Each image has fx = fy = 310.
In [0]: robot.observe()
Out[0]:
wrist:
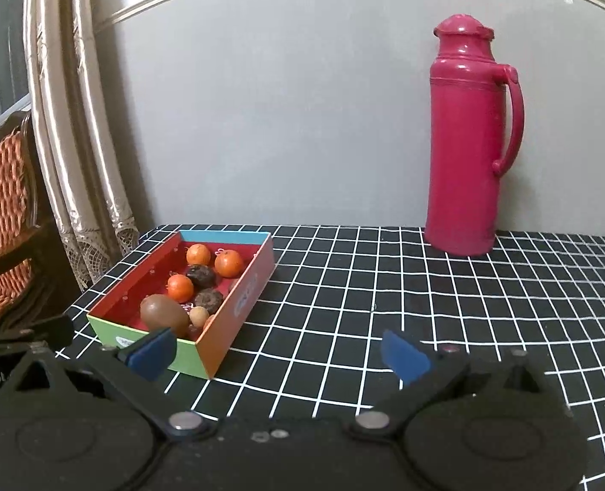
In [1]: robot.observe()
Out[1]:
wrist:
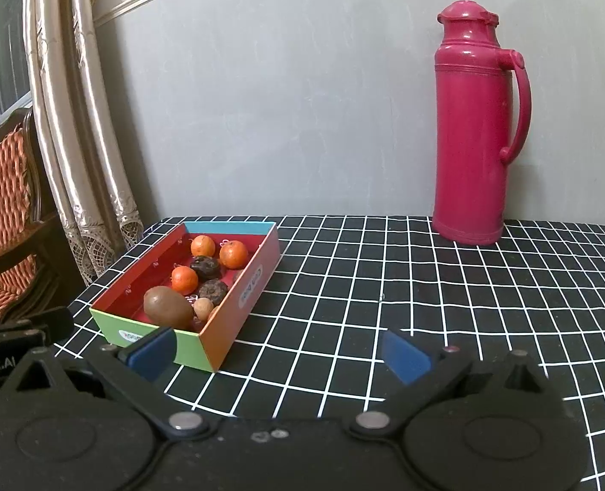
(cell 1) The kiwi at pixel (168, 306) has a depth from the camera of 326 millimeters.
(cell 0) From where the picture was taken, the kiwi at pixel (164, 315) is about 329 millimeters away.
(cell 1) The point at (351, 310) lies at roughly 372 millimeters from the camera.
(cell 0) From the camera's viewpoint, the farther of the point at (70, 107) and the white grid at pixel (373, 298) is the point at (70, 107).
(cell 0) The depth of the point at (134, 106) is 630 millimeters.
